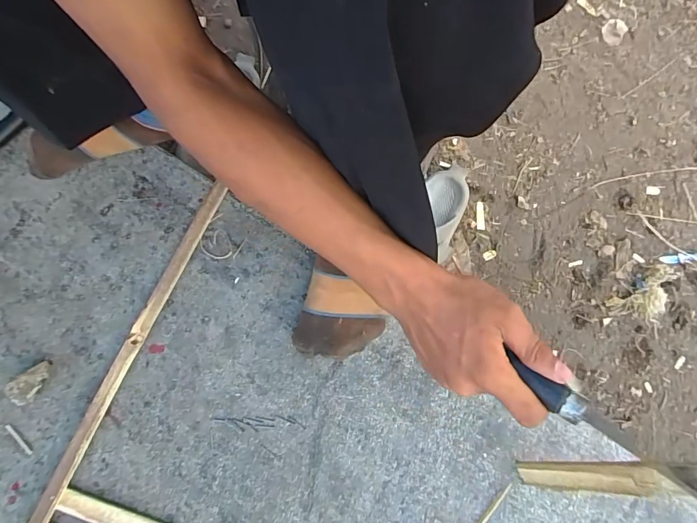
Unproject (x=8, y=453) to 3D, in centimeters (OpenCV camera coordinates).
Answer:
(-37.6, 21.2, 46.6)

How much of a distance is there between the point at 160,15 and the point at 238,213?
0.998ft

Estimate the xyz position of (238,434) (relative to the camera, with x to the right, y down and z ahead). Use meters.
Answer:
(-0.123, 0.194, 0.466)

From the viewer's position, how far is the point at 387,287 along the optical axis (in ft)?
1.017

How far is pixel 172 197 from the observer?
535mm

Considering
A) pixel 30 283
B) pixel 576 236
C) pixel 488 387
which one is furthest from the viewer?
pixel 576 236

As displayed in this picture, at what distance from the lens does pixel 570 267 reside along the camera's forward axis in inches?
31.13

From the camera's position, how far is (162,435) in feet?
1.530

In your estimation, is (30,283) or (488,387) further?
(30,283)

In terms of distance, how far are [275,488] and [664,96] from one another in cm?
105.7

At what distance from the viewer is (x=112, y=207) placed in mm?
533

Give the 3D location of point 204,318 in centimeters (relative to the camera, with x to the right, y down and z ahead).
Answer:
(-17.3, 6.9, 50.0)

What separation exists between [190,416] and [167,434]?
31 millimetres

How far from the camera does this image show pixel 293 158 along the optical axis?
0.295 metres

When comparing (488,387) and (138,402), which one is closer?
(488,387)

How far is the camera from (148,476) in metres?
0.455

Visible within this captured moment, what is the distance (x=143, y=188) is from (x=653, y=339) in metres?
0.890

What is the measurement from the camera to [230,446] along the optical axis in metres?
0.463

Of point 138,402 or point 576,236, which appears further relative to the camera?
point 576,236

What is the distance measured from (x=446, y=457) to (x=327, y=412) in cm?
14.2

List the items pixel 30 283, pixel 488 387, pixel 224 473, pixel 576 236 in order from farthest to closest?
pixel 576 236 > pixel 30 283 > pixel 224 473 > pixel 488 387

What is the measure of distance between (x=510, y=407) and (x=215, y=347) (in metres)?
0.342

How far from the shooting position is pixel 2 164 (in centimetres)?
54.7
